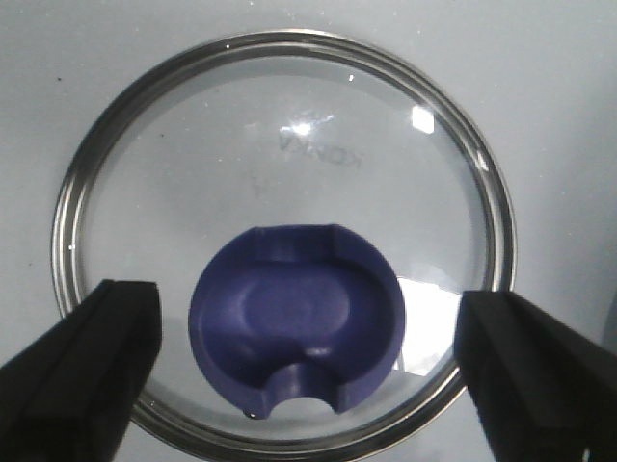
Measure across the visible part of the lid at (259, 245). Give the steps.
True size ≈ 17.8 cm
Opposite edges: (52, 245), (513, 245)
Size in the image = 513 - 52 = 461 px
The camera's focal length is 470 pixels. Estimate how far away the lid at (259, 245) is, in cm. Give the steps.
Depth = focal length × true size / size in the image = 470 × 17.8 / 461 = 18.1 cm
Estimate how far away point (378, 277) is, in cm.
13.4
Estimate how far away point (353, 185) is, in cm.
18.8
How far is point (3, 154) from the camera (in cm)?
17.7
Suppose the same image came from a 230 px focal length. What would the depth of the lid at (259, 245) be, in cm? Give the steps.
Depth = focal length × true size / size in the image = 230 × 17.8 / 461 = 8.9 cm
